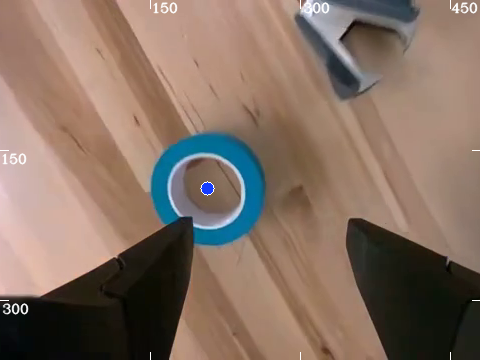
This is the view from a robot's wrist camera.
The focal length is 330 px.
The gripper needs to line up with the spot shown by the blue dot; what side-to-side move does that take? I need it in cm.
3.3 centimetres to the left
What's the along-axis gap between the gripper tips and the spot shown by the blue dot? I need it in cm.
9.1 centimetres
